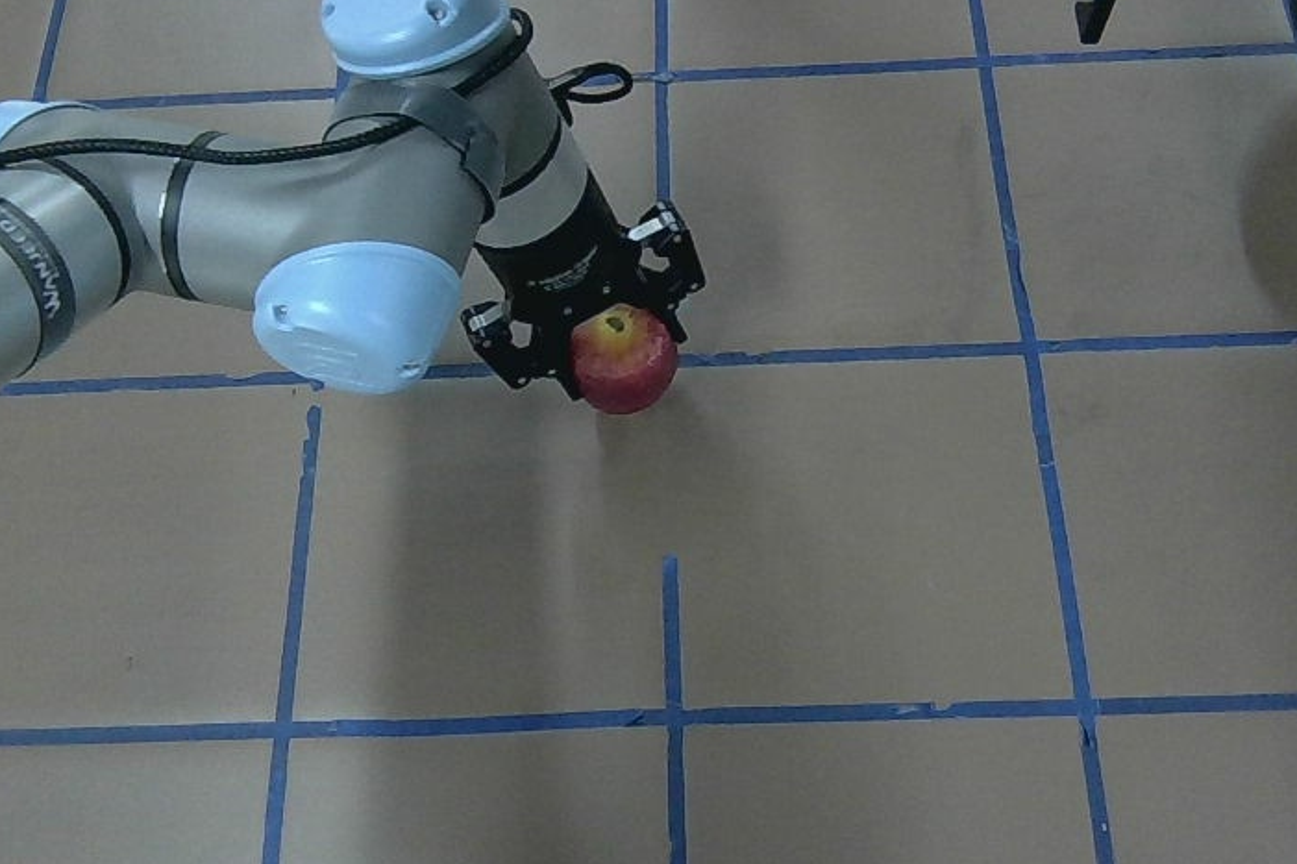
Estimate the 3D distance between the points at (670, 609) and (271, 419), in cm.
30.4
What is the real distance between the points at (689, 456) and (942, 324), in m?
0.198
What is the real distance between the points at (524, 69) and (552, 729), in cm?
40.5
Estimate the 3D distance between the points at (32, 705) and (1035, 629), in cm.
62.5
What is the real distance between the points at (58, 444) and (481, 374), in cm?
29.5
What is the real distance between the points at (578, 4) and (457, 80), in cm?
49.6
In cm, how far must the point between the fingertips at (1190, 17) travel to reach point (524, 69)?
29.5
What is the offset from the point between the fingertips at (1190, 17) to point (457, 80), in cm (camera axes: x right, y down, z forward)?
-31.9, 3.1, -1.4
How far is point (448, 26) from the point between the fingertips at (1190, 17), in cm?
32.3
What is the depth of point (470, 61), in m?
0.556
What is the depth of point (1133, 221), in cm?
90.8
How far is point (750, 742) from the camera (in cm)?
77.5
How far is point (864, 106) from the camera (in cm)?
95.6
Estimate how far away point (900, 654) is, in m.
0.793
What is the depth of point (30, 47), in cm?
103.3
